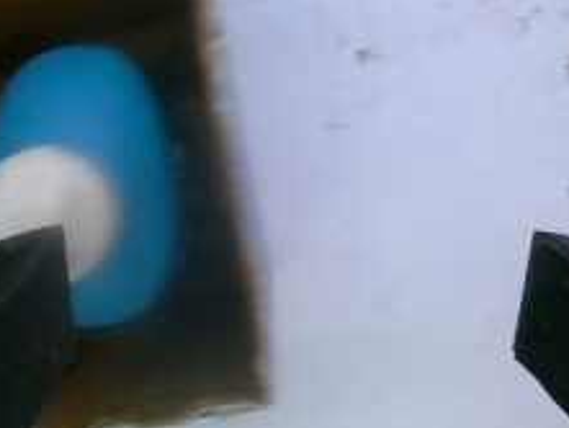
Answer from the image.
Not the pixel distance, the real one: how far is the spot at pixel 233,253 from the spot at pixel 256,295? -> 2.8 cm
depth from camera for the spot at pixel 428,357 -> 33.9 cm
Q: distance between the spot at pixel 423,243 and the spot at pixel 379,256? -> 2.6 cm
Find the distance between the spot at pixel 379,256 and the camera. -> 33.0 cm
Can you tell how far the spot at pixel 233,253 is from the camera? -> 32.3 cm
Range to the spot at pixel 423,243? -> 33.1 cm
